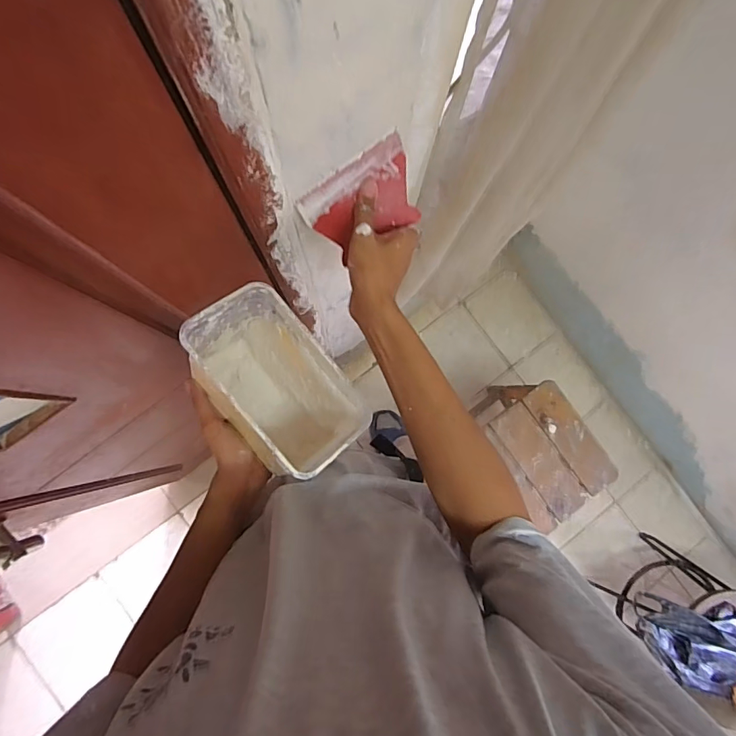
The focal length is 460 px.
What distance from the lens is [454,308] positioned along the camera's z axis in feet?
5.49

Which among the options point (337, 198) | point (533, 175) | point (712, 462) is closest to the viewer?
point (337, 198)

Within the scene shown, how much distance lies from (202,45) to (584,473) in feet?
3.74

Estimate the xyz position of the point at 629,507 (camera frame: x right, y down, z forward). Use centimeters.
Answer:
(96.6, 51.2, 165.0)

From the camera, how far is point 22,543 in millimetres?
716

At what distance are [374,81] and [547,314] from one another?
1420 millimetres

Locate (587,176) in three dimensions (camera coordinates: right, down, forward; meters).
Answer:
(0.547, -0.471, 1.120)

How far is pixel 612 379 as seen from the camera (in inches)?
62.24

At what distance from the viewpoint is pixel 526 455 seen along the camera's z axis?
1105 millimetres

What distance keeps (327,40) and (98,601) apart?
70.19 inches

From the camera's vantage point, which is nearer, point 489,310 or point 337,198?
point 337,198

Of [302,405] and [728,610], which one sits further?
[728,610]

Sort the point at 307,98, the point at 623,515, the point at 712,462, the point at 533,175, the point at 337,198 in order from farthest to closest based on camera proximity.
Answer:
1. the point at 623,515
2. the point at 712,462
3. the point at 533,175
4. the point at 337,198
5. the point at 307,98

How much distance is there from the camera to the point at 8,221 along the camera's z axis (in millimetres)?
293

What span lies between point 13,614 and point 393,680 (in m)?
1.79

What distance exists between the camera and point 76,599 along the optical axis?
1.55 meters

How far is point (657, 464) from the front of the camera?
64.41 inches

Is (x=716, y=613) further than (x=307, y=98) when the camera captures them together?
Yes

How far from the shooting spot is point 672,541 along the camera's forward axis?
1627mm

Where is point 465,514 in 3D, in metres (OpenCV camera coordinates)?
(0.094, 0.138, 0.431)

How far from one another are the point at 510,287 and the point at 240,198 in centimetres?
141.4

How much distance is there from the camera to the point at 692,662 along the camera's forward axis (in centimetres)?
111.0

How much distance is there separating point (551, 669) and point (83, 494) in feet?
3.08
